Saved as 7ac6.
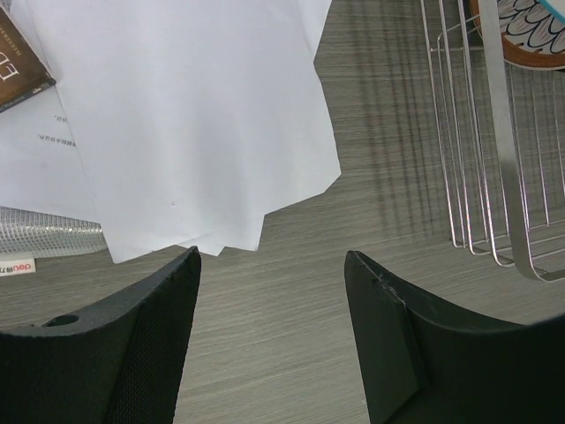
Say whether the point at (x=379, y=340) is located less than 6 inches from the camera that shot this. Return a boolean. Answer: true
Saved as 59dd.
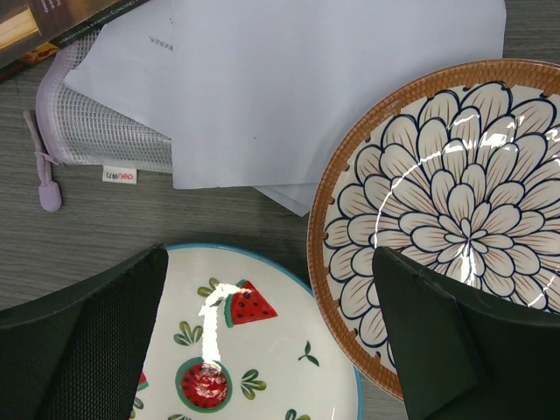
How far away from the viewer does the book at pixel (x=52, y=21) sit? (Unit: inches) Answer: 9
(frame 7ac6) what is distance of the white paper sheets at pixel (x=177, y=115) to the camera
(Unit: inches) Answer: 11
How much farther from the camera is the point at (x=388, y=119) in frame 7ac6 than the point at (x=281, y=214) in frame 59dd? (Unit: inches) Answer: 4
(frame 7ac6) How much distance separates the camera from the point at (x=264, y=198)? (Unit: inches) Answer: 11
